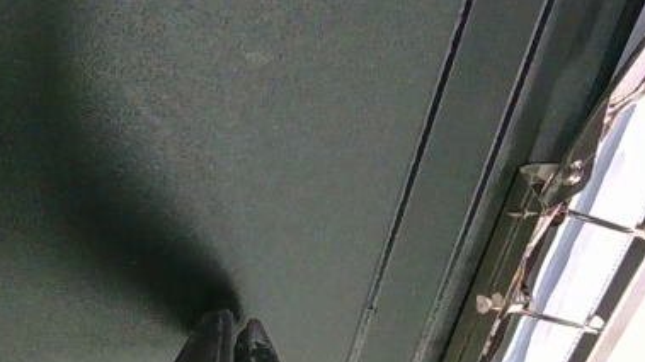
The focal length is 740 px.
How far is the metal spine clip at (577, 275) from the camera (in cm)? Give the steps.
True size: about 3.3 cm
Edges: (495, 230), (634, 306)
Size in pixels = sqrt((634 - 495)^2 + (306 - 230)^2) = 158 px
Distance from the camera = focal length * true size / size in pixels = 740 * 3.3 / 158 = 15.5 cm
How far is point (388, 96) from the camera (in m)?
0.14
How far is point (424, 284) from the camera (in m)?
0.17
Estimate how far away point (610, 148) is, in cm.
15.8
